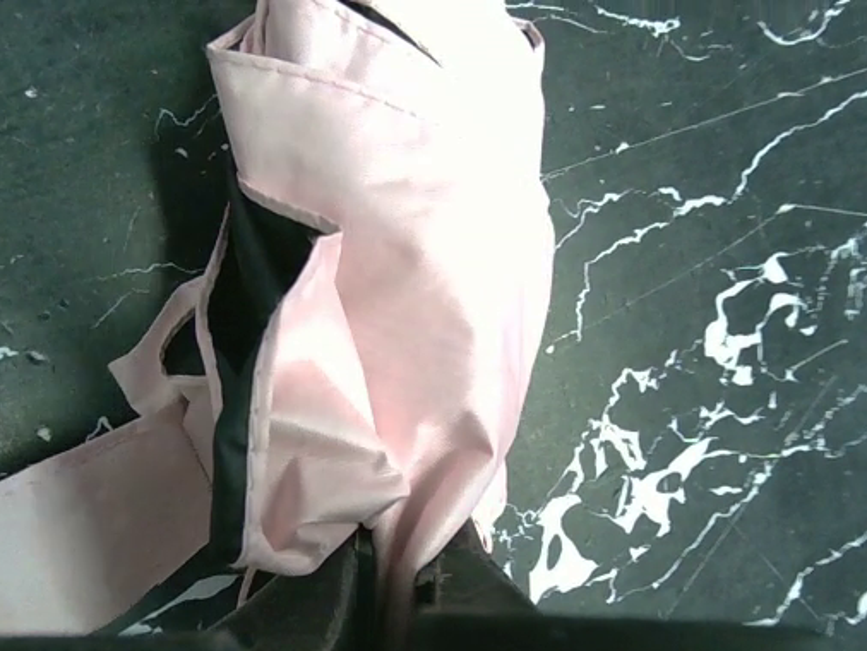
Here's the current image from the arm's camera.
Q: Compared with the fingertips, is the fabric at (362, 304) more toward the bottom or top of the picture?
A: top
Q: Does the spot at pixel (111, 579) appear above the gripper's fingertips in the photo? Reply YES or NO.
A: NO
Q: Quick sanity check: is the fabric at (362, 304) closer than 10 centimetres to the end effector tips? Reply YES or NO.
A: YES
